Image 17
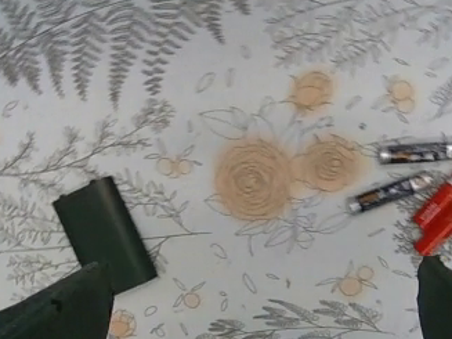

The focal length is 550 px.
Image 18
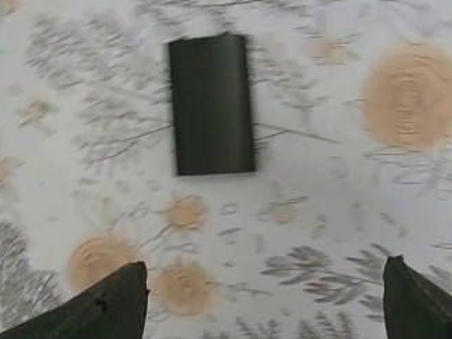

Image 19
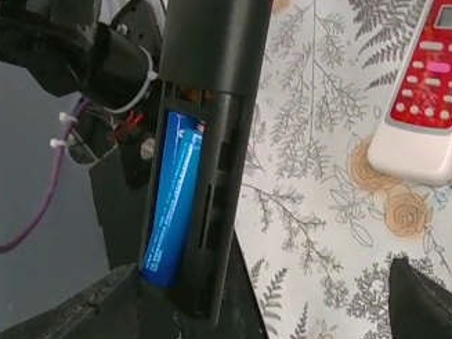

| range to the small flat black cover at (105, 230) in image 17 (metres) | 0.297 |
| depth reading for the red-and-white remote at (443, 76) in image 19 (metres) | 0.321 |
